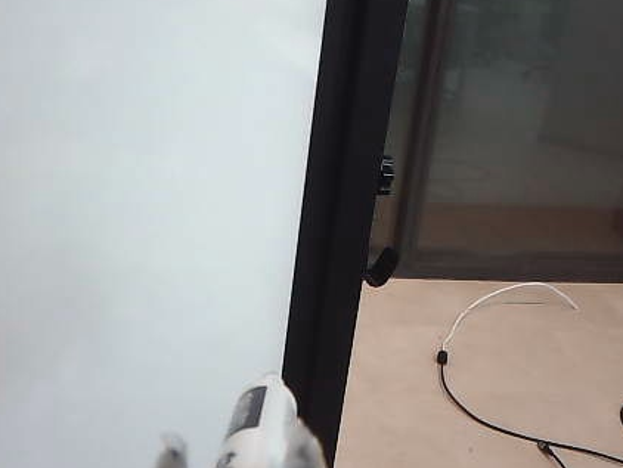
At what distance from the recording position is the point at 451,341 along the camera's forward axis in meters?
2.04

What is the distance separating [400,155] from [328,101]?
194.6cm

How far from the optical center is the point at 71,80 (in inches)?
12.45

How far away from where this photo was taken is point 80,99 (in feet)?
1.05

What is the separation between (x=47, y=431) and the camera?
1.298ft

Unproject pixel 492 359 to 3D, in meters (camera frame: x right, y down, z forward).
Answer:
(0.524, 0.362, 1.983)

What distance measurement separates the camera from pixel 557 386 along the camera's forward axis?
1.89 meters

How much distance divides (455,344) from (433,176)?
1.969 ft

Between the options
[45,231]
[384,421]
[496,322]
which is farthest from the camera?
[496,322]

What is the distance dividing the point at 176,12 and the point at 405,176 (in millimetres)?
2002

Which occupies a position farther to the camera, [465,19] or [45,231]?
[465,19]

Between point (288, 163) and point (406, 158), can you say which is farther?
point (406, 158)

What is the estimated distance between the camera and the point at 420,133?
222.4 cm

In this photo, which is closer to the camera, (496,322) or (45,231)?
(45,231)

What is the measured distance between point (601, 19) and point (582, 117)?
32.8cm

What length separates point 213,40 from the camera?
0.32 metres

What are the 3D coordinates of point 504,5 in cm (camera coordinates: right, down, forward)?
(61.4, -73.0, 212.7)

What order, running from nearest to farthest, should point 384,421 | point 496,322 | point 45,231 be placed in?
point 45,231 → point 384,421 → point 496,322

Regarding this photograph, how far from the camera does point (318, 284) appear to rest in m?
0.38

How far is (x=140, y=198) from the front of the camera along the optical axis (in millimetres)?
347

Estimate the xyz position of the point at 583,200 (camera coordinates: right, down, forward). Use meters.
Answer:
(0.993, -0.125, 2.475)

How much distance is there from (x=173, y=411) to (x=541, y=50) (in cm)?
211.5

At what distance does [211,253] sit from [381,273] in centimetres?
9.5
